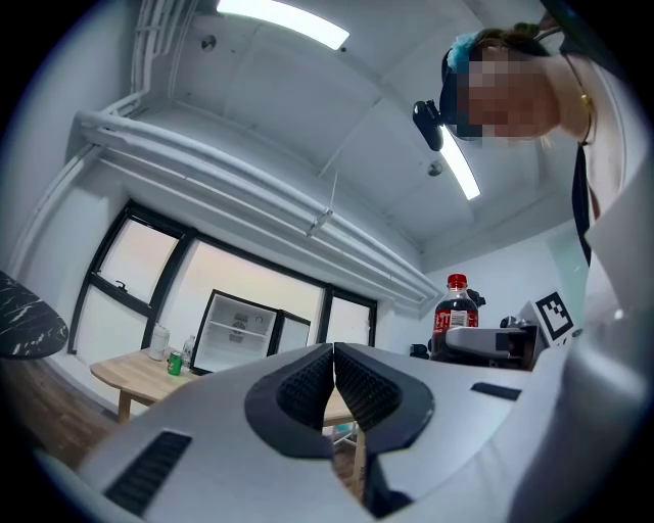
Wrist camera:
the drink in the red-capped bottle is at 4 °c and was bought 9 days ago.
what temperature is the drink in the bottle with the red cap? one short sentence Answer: the drink is at 4 °c.
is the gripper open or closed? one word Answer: closed
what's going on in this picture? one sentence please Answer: a wide fisheye view from a gripper shows a white room with ceiling lights, pipes, windows, a wooden table, a red-capped drink bottle and a person leaning in at the upper right.
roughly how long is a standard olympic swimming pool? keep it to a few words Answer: 50 metres
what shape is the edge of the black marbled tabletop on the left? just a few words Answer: rounded, like a curve
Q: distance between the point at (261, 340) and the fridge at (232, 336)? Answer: Approximately 0.19 m
